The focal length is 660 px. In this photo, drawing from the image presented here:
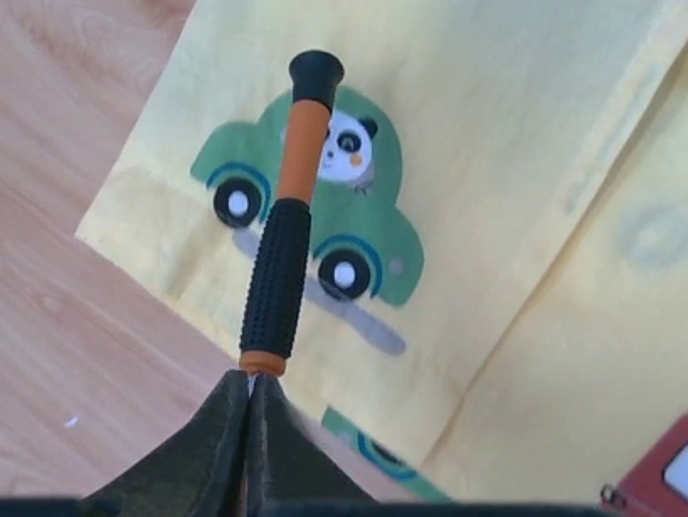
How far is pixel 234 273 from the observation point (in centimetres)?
22.1

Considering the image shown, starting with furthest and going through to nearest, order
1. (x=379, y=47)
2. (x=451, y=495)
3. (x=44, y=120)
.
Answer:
(x=44, y=120) > (x=379, y=47) > (x=451, y=495)

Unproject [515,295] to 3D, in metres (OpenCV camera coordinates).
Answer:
(0.050, 0.011, 0.199)

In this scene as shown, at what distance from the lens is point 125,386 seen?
238 mm

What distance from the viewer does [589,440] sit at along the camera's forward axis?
0.189m

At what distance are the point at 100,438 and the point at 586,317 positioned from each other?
0.575 feet

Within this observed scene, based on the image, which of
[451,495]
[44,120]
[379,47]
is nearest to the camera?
[451,495]

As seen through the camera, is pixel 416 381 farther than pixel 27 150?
No

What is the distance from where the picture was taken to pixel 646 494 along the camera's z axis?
18.4 cm

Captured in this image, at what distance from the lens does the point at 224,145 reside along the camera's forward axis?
0.742 feet

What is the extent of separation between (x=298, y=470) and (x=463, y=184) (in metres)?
0.136

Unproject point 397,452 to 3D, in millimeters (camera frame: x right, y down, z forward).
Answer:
(16, 59, 199)

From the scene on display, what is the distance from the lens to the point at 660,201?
0.630 feet

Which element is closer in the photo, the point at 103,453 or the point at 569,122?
the point at 569,122

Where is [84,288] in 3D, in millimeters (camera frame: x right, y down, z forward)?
(-102, 12, 248)

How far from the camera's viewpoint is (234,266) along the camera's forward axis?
0.726 ft

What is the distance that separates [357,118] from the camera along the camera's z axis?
0.720 ft

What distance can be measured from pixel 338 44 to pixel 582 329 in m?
0.118

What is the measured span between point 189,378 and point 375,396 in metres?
0.071

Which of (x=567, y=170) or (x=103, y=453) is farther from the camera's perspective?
(x=103, y=453)

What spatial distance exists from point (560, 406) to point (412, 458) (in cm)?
4.5

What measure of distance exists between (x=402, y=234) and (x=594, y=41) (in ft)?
0.250

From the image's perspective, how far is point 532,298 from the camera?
0.649 ft
